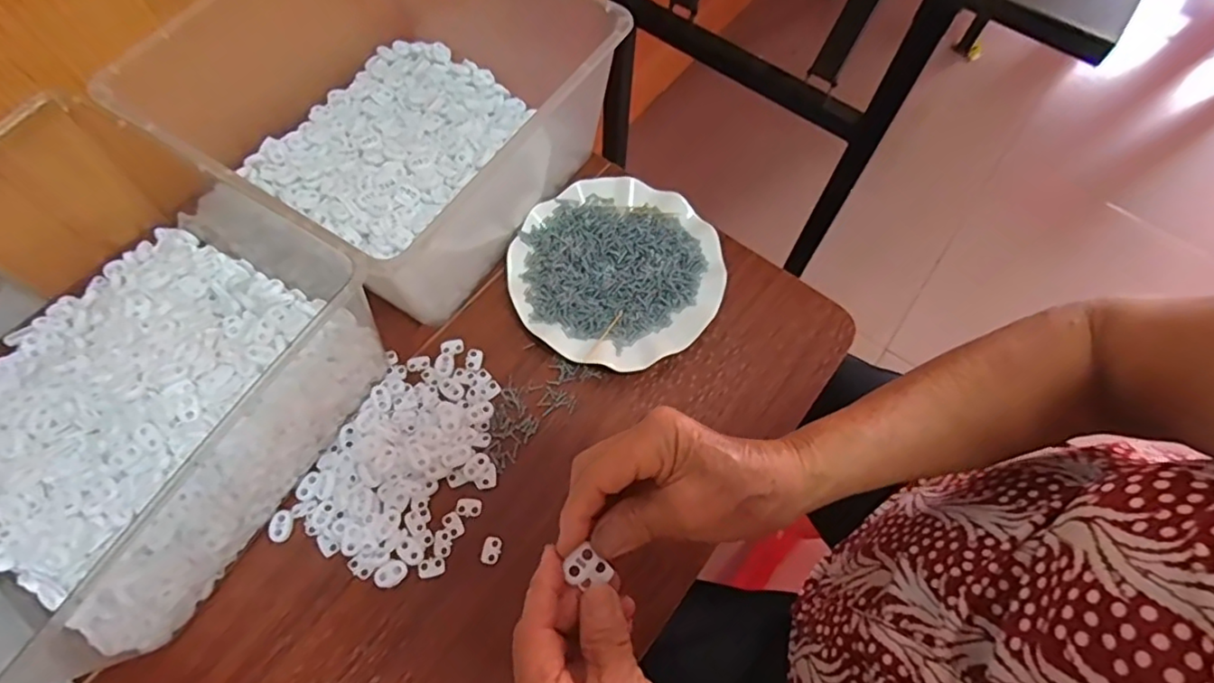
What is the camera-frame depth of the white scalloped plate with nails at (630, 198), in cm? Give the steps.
Opposite edges: (507, 274), (728, 274)
True size parallel to the image plane ~ 19.4 cm
Apparent size = 728 - 507 = 221 px
Focal length ~ 610 px
Depth = focal length * true size / apparent size = 610 * 19.4 / 221 = 53.5 cm
